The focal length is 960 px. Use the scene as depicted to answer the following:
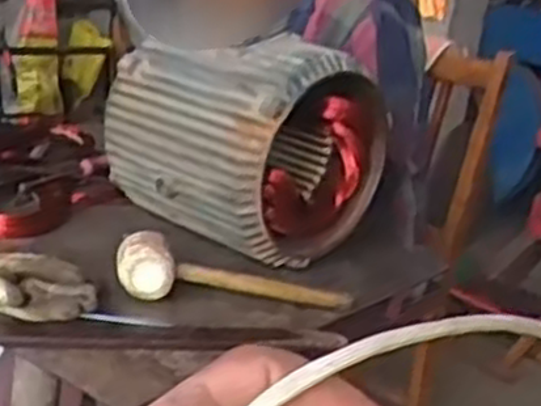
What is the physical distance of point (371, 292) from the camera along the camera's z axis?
1.171m

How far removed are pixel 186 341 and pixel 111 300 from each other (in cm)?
13.8

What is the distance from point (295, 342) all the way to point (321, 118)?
360mm

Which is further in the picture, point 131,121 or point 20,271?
point 131,121

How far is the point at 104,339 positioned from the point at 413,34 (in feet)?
2.719

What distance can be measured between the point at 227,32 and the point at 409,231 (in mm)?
461

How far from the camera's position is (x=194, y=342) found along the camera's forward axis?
89.5 cm

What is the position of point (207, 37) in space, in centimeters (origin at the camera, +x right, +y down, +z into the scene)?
(-11.1, -28.9, 168.2)

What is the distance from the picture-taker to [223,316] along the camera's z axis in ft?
3.352

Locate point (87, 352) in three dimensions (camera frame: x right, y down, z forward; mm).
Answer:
(-170, 139, 871)

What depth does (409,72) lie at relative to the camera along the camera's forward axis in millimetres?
1507

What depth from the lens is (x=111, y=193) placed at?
51.73 inches

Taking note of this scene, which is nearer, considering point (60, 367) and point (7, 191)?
point (60, 367)

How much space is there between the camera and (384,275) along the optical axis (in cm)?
118.4

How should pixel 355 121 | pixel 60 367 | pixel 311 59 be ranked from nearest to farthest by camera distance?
pixel 60 367 → pixel 311 59 → pixel 355 121

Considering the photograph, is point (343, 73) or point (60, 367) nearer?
point (60, 367)

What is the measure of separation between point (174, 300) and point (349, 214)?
0.975ft

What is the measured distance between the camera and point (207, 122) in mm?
1098

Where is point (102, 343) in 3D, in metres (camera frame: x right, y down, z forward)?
(-0.159, 0.133, 0.892)

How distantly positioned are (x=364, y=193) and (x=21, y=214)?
44.0cm

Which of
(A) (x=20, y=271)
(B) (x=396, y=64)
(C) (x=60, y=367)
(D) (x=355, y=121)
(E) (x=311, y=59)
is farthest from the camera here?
(B) (x=396, y=64)

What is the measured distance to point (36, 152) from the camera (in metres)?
1.517

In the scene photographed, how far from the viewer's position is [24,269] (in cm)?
94.1
